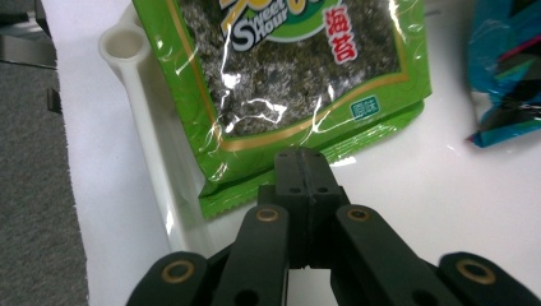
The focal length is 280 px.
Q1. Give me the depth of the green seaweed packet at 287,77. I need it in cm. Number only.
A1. 10.7

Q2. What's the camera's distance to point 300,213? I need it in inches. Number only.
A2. 3.0

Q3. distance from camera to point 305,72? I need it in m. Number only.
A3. 0.108

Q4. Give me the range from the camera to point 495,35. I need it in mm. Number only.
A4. 124

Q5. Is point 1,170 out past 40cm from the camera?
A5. yes

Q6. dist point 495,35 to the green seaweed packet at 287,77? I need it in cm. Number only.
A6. 9.9

